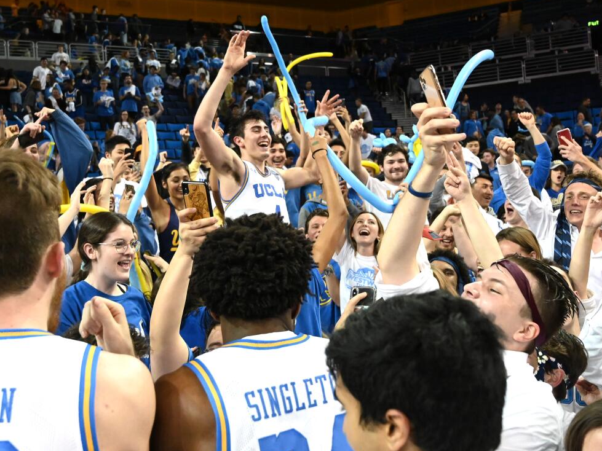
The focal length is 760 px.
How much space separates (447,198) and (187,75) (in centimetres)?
1256

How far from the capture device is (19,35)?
1962 cm

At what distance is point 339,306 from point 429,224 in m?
2.00

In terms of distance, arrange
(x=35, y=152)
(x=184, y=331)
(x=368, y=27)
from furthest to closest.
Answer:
(x=368, y=27) → (x=35, y=152) → (x=184, y=331)

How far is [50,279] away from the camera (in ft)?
5.56

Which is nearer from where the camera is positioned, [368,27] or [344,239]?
[344,239]

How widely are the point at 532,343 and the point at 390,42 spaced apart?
24.3 m

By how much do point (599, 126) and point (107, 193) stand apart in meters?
15.4

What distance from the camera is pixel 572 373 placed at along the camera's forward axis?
2.99m

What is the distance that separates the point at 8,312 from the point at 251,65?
61.7ft

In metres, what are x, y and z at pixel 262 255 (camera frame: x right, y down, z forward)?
(-0.10, 0.08, 2.04)

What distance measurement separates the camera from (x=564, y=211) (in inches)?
211

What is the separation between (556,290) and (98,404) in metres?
1.68

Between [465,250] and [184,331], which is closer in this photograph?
[184,331]

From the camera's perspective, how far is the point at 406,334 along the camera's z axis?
1.38m

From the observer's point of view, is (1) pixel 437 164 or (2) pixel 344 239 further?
(2) pixel 344 239

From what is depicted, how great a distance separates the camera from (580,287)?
3.84m

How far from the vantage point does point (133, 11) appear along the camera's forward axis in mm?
26432

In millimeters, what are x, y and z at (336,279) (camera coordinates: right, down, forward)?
(243, 371, 5184)

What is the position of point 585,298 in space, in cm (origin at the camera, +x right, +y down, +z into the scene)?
(145, 38, 390)

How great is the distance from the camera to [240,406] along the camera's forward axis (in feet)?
6.00

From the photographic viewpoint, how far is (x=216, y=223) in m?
2.23

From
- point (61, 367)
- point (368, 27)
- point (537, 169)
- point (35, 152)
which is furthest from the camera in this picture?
point (368, 27)
